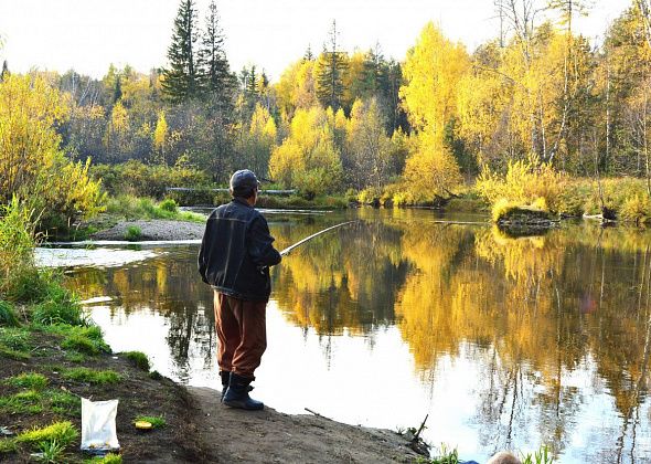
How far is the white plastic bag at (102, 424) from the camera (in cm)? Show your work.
Edge pixels: (100, 401), (100, 451)
Real size ≈ 30.5 cm
Size in pixels = 451 − 401 = 50 px
Focal length ≈ 660 px
Depth = focal length × real size / size in pixels = 660 × 30.5 / 50 = 402.6 cm
